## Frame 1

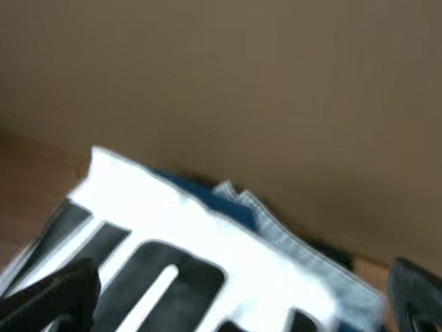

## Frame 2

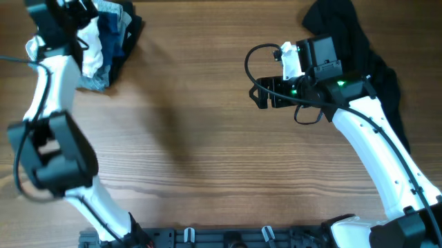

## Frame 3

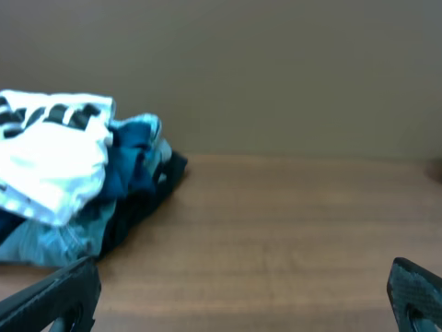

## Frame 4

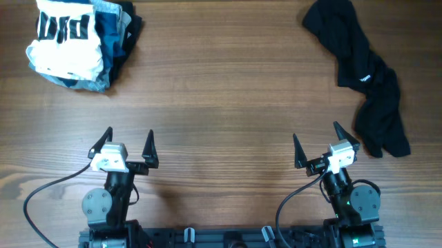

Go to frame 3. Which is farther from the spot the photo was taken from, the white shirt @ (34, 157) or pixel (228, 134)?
pixel (228, 134)
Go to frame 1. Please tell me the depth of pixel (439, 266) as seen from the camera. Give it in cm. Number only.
29.7
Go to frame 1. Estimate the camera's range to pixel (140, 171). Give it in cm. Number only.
23.6
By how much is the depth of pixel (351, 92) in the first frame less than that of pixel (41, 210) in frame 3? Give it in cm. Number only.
9.8
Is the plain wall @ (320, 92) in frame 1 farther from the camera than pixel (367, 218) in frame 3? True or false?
False
